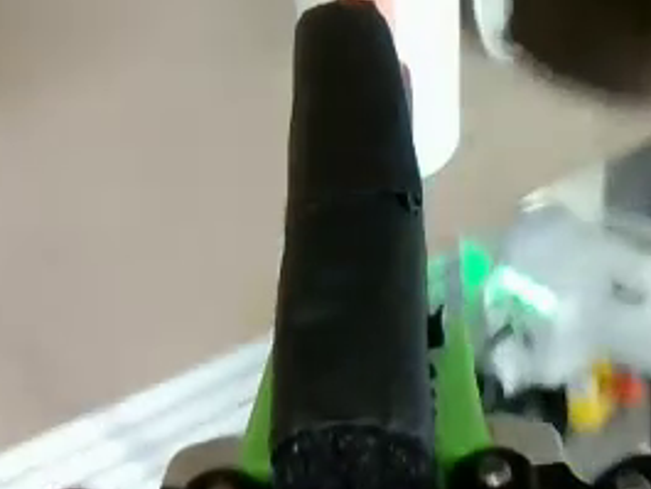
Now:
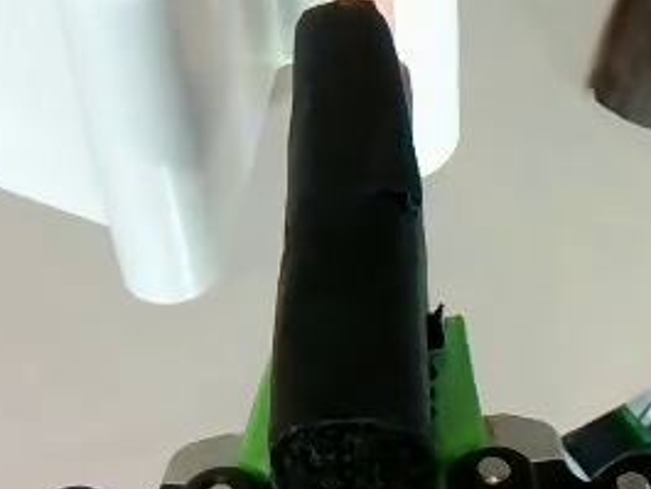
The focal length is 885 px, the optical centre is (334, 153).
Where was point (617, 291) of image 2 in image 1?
hidden
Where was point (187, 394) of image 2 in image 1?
out of view
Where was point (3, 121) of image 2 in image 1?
out of view
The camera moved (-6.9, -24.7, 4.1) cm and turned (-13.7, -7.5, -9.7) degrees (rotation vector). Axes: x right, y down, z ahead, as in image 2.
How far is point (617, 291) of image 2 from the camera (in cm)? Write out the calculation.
Same point in image 1: hidden, so can't triangulate
Estimated depth ~ 51.3 cm
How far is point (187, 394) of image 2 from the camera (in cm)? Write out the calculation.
Same point in image 1: out of view, so can't triangulate
Estimated depth ~ 38.0 cm
